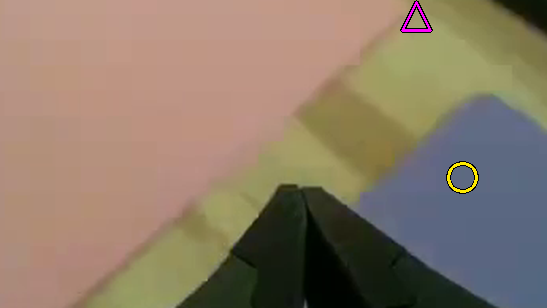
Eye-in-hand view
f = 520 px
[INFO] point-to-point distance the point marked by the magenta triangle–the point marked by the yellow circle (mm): 87
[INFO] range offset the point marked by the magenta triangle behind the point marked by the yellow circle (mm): 39
